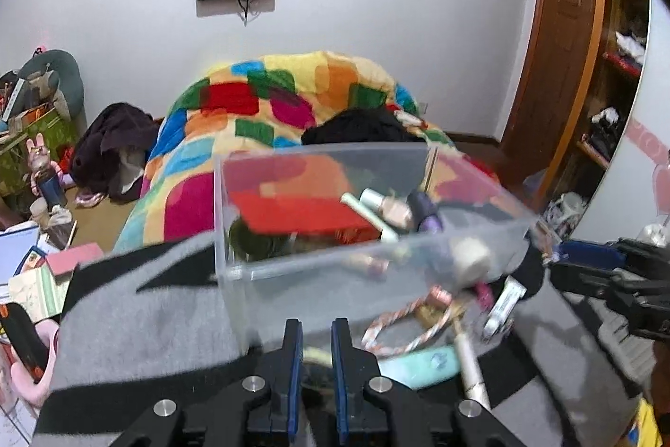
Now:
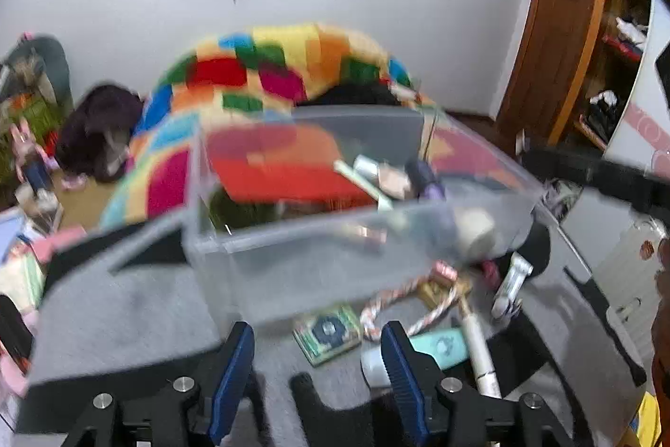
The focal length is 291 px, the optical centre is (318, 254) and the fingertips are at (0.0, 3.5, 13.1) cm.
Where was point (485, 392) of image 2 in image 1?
[474, 402]
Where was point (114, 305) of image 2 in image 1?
[140, 320]
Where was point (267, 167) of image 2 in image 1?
[282, 202]
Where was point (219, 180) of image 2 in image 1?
[239, 212]
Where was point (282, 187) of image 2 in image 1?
[296, 221]
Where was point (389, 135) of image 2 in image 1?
[393, 167]
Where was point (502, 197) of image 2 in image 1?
[496, 226]
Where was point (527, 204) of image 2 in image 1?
[520, 232]
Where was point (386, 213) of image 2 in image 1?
[389, 243]
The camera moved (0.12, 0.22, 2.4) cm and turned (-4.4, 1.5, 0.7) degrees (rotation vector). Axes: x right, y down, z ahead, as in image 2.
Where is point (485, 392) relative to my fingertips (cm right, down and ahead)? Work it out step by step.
Match in image 1: (474, 402)
Lens distortion: large, but it mostly cancels out here
With the camera's turn undone = (474, 402) rotated by (4.4, -1.5, -0.7) degrees = (461, 371)
Disparity in x = 461 - 485 = -24 px
Pixels from centre = 461 - 318 = 143 px
Depth = (focal length * move right - pixels from centre * move ahead) / disparity = (291 * 0.12 - 143 * 2.4) / (-24) = (34.92 - 343.2) / (-24) = -308.28 / (-24) = 12.8 cm
Right of the camera ≈ 9.1 cm
Down from the camera ≈ 7.6 cm
From the fingertips = (right, down, depth) - fingertips = (9.1, 7.6, 12.8) - (0.0, 3.5, 13.1) = (9.1, 4.1, -0.3) cm
Between the fingers? no
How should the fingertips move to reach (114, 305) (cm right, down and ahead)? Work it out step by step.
Match in image 1: (140, 320)
Lens distortion: too large to triangulate
Depth by eye ≈ 16.2 cm
Right of the camera ≈ -14.1 cm
Down from the camera ≈ 3.5 cm
From the fingertips = (right, down, depth) - fingertips = (-14.1, 3.5, 16.2) - (0.0, 3.5, 13.1) = (-14.1, 0.0, 3.1) cm
Between the fingers? no
